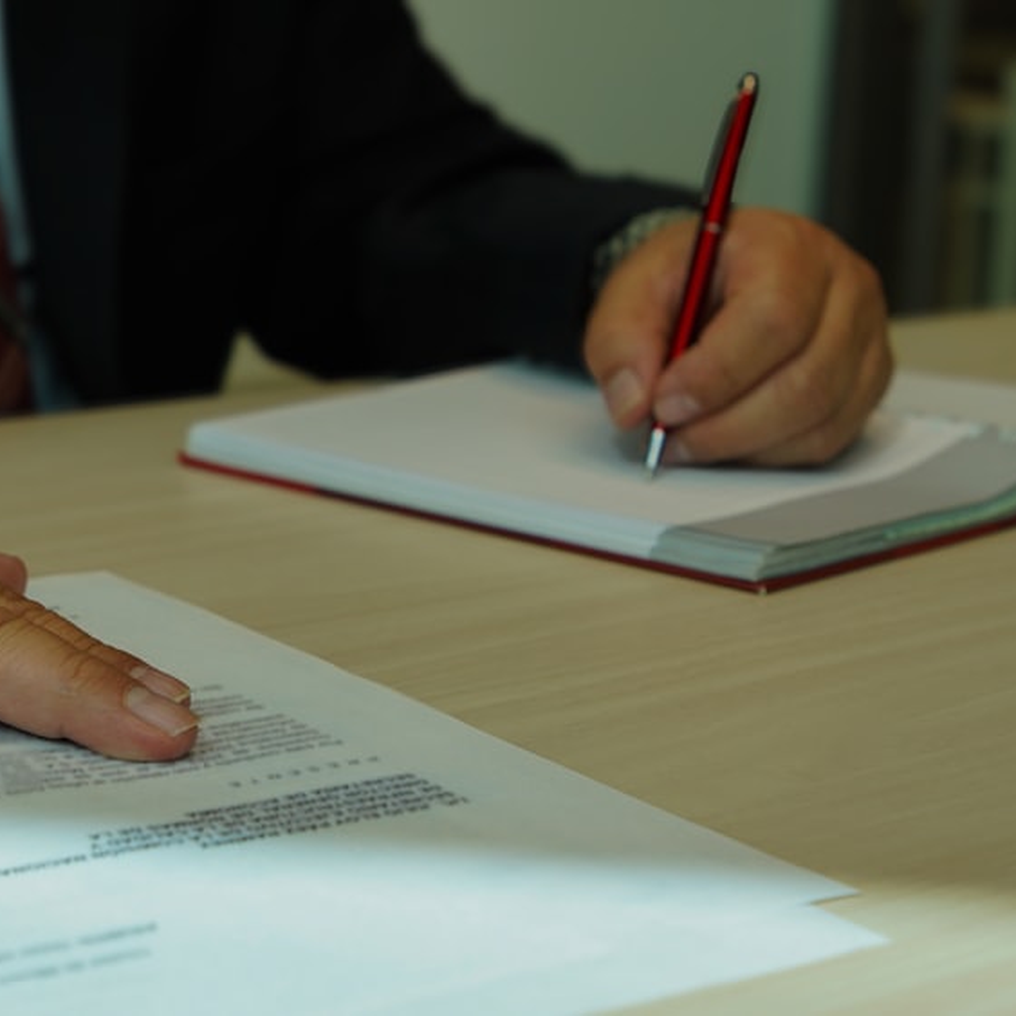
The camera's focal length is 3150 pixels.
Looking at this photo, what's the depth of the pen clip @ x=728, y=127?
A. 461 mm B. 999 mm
B. 999 mm

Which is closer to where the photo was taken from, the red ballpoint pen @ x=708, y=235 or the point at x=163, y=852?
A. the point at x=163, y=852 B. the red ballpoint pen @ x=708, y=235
A. the point at x=163, y=852

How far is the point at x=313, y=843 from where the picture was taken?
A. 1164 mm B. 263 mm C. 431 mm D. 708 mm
D. 708 mm

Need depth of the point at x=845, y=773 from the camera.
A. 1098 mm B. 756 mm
B. 756 mm

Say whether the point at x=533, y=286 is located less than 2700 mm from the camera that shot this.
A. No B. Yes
B. Yes

